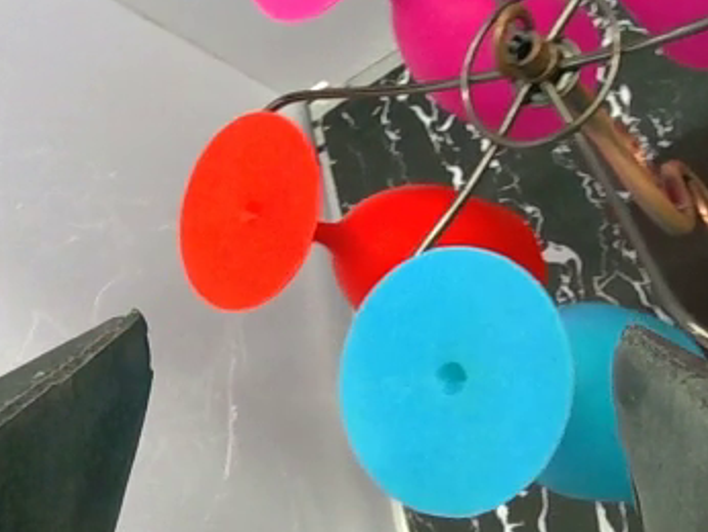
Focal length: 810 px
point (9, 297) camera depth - 46.0 cm.
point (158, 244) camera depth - 57.3 cm.
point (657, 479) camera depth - 12.1 cm.
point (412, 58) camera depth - 37.4 cm.
